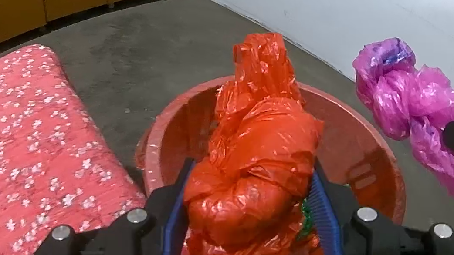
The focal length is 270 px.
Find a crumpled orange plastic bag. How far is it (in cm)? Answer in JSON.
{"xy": [254, 176], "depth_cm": 9.2}
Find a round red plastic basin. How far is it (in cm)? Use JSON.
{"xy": [385, 163], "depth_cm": 28.3}
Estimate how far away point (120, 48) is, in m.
1.216
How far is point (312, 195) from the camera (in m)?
0.101
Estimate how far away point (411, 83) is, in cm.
15.1
